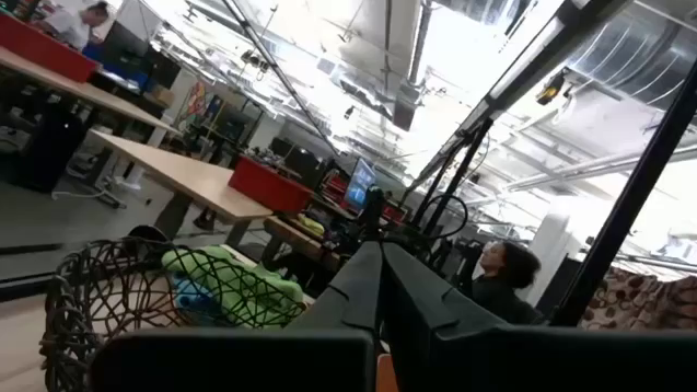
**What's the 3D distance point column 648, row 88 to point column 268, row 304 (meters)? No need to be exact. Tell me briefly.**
Best guess: 3.1 m.

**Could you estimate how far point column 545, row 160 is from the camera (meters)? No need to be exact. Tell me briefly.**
Estimated at 5.0 m.

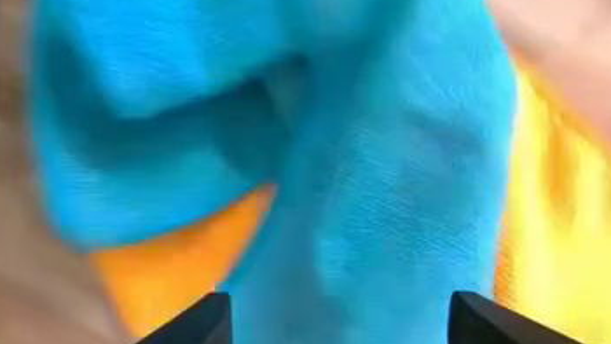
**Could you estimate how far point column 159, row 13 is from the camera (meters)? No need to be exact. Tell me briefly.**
Estimated at 0.2 m.

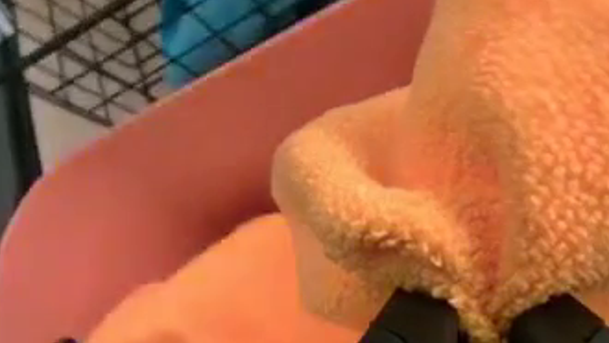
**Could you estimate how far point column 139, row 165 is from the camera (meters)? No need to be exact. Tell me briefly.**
Estimated at 0.3 m.

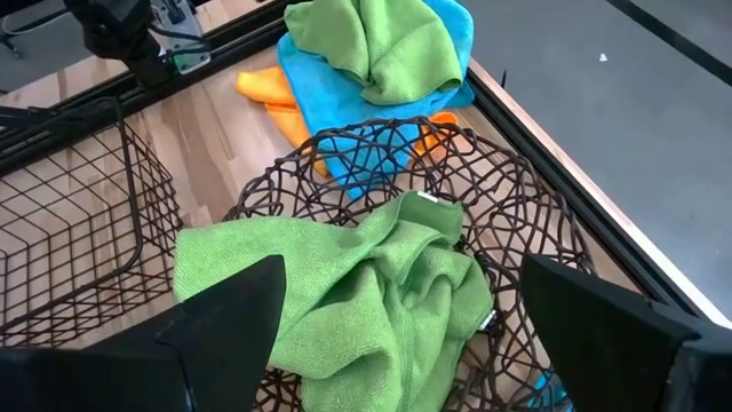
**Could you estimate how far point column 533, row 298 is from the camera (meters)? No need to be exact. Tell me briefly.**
Estimated at 0.1 m.

